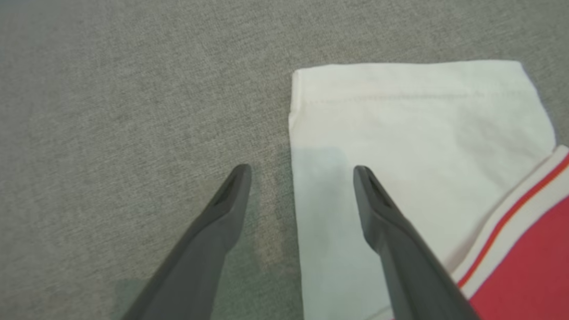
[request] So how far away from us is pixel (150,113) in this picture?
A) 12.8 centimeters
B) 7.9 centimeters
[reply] A) 12.8 centimeters
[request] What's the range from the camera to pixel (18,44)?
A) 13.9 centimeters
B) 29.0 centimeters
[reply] A) 13.9 centimeters
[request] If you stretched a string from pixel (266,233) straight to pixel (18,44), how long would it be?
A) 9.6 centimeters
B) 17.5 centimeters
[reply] B) 17.5 centimeters
